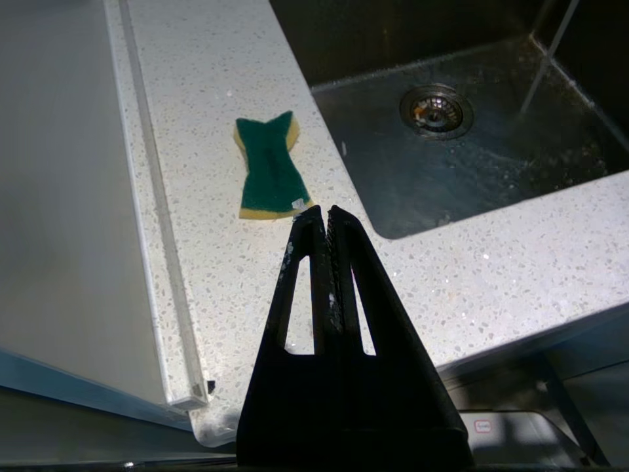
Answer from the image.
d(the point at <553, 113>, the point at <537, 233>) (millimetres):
435
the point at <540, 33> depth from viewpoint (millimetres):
745
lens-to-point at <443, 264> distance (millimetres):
335
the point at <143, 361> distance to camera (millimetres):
230
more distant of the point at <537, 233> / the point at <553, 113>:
point at <553, 113>
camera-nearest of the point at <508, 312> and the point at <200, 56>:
point at <508, 312>
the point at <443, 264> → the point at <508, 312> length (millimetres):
57
